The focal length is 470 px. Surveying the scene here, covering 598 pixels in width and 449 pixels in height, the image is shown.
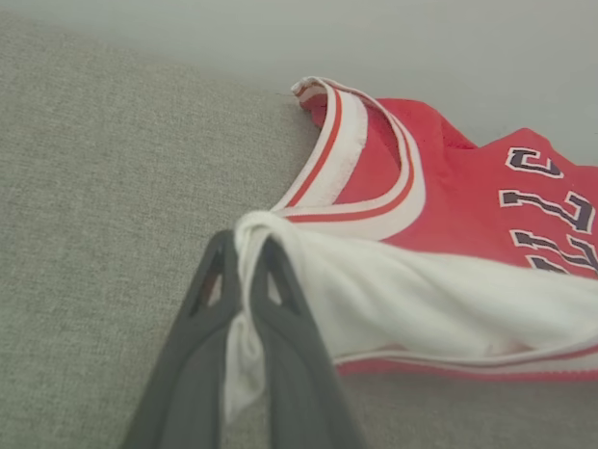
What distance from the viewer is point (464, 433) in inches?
7.76

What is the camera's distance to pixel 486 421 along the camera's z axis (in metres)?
0.204

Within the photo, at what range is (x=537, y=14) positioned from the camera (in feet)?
1.387

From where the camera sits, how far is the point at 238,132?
275 mm

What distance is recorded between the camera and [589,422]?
22.5 centimetres

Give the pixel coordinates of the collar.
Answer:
[344, 153]

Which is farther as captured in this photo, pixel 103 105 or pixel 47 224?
pixel 103 105

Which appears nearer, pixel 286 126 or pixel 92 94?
pixel 92 94

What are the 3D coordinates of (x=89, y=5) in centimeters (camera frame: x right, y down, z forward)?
(-19.0, -19.9, 40.7)

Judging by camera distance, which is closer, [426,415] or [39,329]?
[39,329]

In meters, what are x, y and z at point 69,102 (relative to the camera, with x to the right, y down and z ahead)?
(-0.122, -0.065, 0.241)

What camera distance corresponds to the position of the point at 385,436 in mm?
183

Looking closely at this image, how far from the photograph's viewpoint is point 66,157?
214 mm

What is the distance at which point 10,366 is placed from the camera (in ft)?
0.484

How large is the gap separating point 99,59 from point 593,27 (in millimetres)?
419

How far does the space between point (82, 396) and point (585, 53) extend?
496 mm

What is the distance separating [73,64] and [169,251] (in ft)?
0.483
